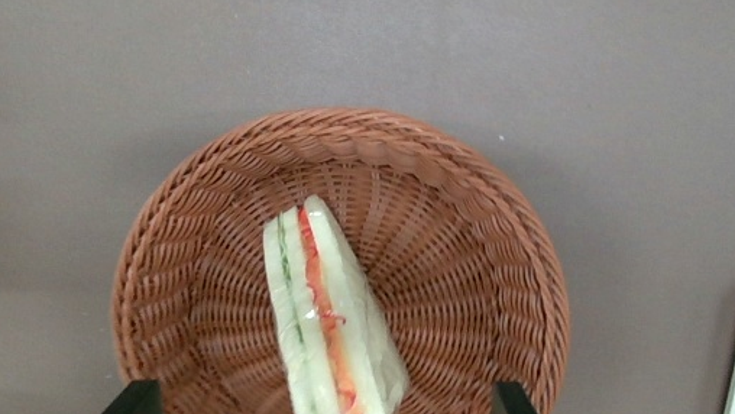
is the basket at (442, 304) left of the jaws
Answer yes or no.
No
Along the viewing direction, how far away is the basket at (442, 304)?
About 39 cm
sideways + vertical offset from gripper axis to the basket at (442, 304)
6 cm to the right, 5 cm down
